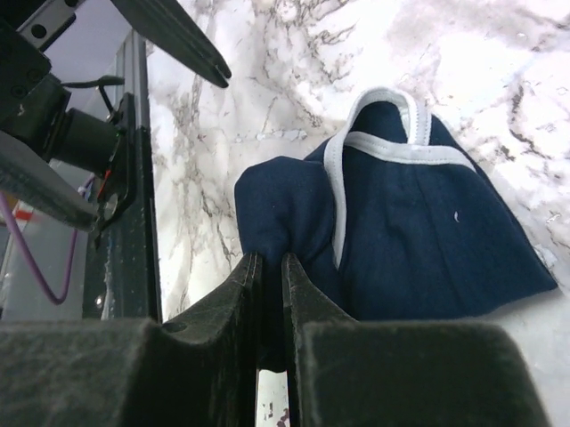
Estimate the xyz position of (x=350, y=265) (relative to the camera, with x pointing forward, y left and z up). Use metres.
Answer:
(0.145, -0.026, -0.020)

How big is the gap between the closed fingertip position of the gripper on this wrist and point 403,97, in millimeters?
90

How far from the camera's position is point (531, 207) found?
0.11 meters

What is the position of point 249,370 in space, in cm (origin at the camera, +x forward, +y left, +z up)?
(10.3, 1.1, -4.6)

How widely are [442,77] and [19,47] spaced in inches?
7.13

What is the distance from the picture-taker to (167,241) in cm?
28.0

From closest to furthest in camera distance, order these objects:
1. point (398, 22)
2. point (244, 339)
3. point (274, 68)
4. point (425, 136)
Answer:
point (244, 339) < point (425, 136) < point (398, 22) < point (274, 68)

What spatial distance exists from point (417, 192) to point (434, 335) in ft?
0.35

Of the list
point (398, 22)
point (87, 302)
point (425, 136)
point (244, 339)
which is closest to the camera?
point (244, 339)

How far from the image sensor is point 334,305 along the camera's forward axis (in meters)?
0.09

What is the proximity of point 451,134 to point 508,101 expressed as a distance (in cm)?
2.2

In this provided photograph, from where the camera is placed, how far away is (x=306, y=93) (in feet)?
0.69

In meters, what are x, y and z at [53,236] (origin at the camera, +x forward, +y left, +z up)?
(0.542, 0.367, -0.032)

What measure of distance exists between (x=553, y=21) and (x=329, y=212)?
10.7 centimetres

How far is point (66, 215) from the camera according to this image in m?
0.12

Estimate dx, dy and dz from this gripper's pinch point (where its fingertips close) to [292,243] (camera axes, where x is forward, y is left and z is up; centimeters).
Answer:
(-0.6, -0.8, 0.8)

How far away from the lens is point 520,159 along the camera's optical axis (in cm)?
11.9

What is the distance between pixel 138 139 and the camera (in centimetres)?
39.3

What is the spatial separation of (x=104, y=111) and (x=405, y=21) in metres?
0.51

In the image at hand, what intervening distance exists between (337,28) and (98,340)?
22.1cm

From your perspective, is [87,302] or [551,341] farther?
[87,302]

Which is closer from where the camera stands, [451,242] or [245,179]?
[451,242]

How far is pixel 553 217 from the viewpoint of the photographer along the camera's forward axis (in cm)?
10.8

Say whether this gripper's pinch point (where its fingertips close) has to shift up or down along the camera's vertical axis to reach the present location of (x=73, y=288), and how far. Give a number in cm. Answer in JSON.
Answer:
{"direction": "down", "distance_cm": 6.5}

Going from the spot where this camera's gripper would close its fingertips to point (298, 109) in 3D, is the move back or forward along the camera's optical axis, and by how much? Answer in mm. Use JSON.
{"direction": "forward", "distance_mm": 63}

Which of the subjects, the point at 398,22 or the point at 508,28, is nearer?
the point at 508,28

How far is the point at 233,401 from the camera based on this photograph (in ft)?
0.25
